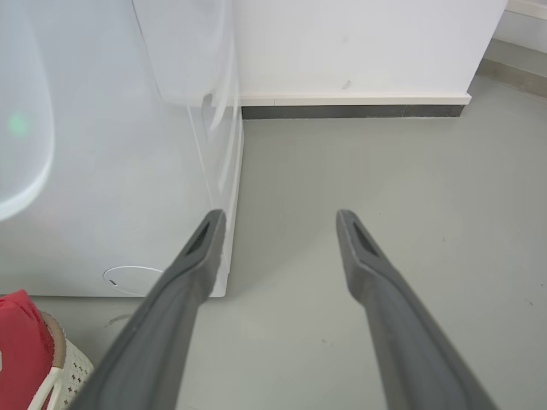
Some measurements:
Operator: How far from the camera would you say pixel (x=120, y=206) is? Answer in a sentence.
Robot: It's roughly 29.3 cm from the lens.
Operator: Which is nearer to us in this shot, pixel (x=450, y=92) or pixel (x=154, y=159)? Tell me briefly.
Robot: Pixel (x=154, y=159), I think.
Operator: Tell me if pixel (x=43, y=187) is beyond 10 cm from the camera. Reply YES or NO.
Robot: YES
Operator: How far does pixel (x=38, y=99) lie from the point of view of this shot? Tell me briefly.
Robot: 22.1 cm from the camera.
